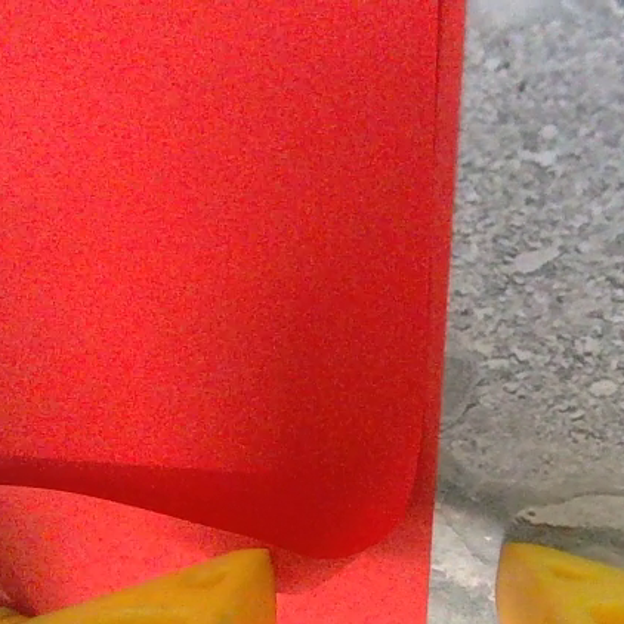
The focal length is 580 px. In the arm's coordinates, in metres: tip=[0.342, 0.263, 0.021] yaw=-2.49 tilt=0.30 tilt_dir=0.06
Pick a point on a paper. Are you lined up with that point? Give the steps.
Paper: at (176, 238)
Where the gripper would land: (396, 558)
Offset right in the picture ~ -0.033 m
Offset up in the picture ~ 0.054 m
Picture right, in the arm's axes = (cos(yaw), sin(yaw)) = (cos(-2.49), sin(-2.49)) = (-0.795, -0.606)
Picture up, in the arm's axes = (-sin(yaw), cos(yaw)) = (0.606, -0.795)
Move = offset right * picture right + offset up * picture up = -0.033 * (-0.795, -0.606) + 0.054 * (0.606, -0.795) = (0.059, -0.023) m
Target = tip + move = (0.342, 0.263) + (0.059, -0.023) = (0.401, 0.240) m
Distance to move = sqrt(0.059**2 + (-0.023)**2) = 0.063 m
Lined up (within 0.02 m)? 0.063 >= 0.02, so no
